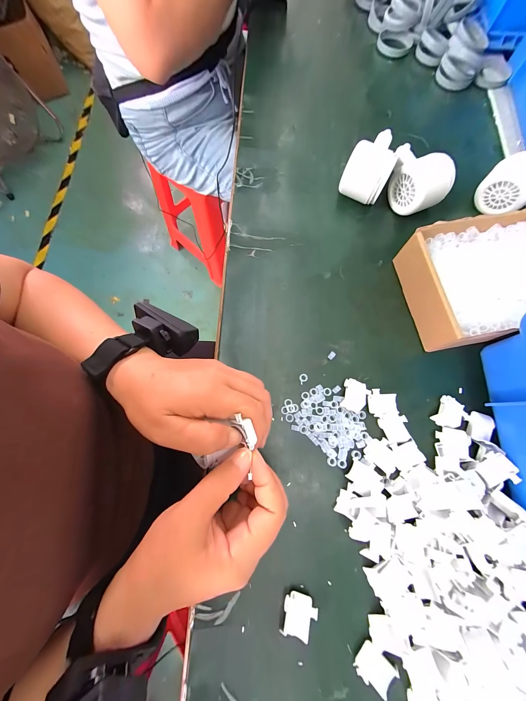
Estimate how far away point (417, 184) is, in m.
0.30
